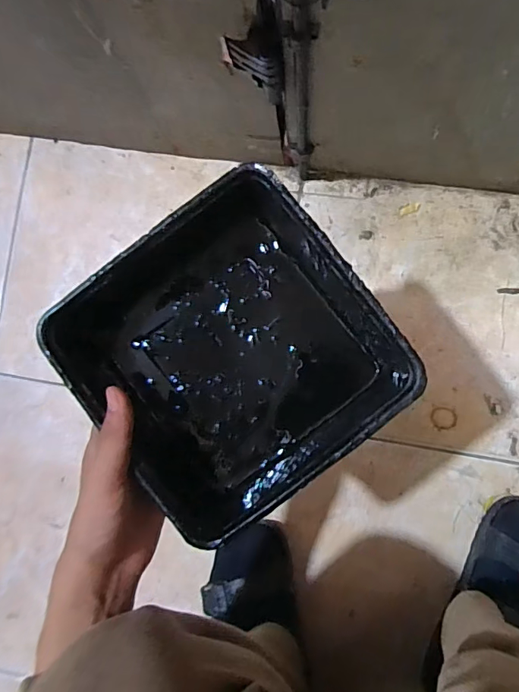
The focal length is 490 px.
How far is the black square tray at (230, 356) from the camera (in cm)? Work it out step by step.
Edge pixels: (92, 425), (331, 241)
Actual size: about 22.2 cm
Apparent size = sqrt((331 - 92)^2 + (425 - 241)^2) = 302 px
Distance = focal length * actual size / apparent size = 490 * 22.2 / 302 = 36.0 cm
